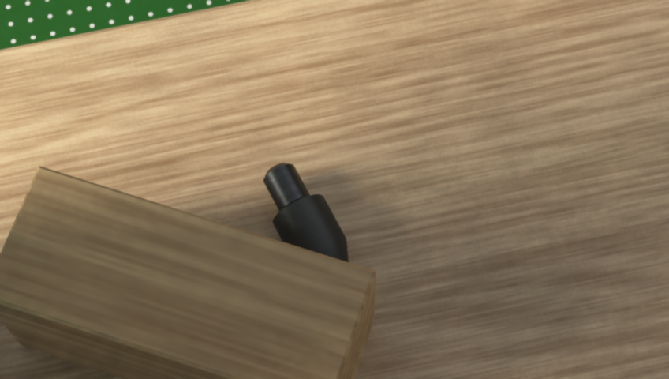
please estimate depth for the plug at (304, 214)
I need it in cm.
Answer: 39.1
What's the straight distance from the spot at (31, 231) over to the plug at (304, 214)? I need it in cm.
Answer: 7.6
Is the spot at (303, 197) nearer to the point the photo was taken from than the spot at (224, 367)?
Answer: nope
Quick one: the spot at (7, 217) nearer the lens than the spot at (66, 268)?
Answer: nope
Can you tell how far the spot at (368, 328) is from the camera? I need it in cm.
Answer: 38.2
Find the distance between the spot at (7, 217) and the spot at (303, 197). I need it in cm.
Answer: 8.7
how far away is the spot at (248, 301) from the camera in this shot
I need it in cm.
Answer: 35.0
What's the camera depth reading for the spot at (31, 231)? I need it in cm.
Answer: 35.7
